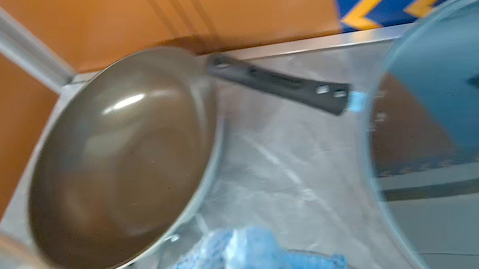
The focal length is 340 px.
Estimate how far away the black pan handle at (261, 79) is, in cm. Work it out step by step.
Physical size ≈ 16.2 cm
Opposite edges: (206, 67), (348, 100)
Size in pixels = √((348 - 206)² + (100 - 67)²) = 146 px
Distance from the camera = focal length · physical size / size in pixels = 340 · 16.2 / 146 = 37.7 cm
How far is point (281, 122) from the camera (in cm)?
47.2
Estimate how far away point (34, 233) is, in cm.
44.6
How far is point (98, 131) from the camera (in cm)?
54.0
